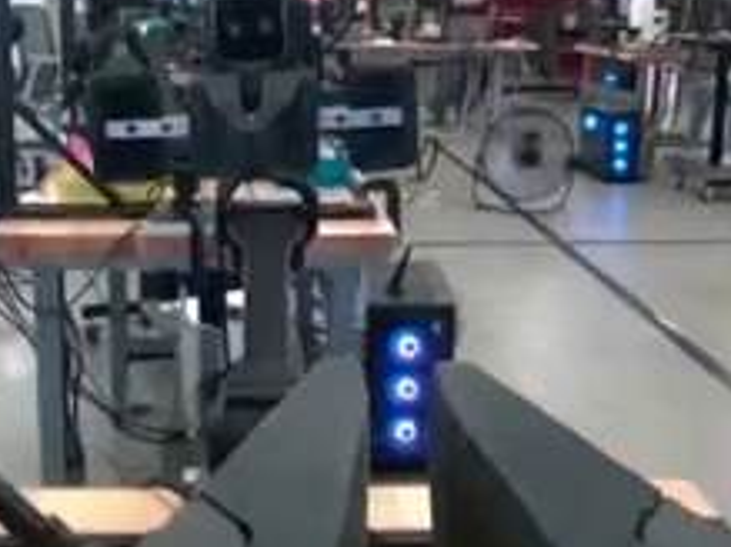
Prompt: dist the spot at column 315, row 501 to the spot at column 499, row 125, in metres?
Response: 5.7

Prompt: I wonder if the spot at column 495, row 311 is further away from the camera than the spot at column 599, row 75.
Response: No

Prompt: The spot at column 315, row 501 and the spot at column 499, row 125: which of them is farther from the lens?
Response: spot at column 499, row 125

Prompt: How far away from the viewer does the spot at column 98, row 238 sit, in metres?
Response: 2.0

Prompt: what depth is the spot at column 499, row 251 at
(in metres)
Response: 5.1

